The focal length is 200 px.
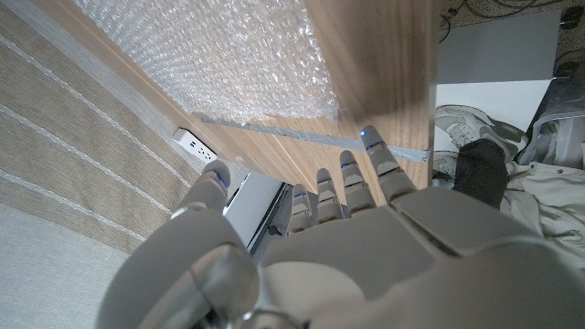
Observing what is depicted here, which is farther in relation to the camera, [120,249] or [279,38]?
[120,249]

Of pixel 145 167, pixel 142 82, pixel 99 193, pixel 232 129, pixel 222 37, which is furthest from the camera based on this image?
pixel 145 167

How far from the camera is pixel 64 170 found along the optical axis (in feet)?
1.710

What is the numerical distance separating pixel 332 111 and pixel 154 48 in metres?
0.273

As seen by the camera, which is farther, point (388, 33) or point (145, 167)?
point (145, 167)

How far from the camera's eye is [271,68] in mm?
202

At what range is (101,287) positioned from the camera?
0.622 metres

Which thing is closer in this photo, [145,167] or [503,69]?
[145,167]

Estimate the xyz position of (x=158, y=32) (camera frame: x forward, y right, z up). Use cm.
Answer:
(25.2, -16.1, 15.7)

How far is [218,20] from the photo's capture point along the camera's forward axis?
0.188 m

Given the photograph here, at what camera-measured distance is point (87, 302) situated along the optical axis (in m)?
0.604

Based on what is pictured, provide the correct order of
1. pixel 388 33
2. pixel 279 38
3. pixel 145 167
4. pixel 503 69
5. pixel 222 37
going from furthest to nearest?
pixel 503 69
pixel 145 167
pixel 222 37
pixel 279 38
pixel 388 33

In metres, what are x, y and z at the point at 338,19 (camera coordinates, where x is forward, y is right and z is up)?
(0.135, 0.033, 0.092)

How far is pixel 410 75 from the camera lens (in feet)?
0.458

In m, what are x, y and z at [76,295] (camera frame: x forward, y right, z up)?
(0.582, -0.606, -0.331)

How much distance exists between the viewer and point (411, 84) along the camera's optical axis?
14.5 cm

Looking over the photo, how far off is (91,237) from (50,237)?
7.9 centimetres

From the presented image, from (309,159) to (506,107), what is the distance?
107.4cm

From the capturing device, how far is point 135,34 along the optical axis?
11.37 inches

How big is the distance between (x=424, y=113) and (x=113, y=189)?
0.770 m

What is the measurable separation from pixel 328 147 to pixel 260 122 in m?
0.119

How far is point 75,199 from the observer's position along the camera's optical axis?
0.546 meters

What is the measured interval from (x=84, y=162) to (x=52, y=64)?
0.720 ft
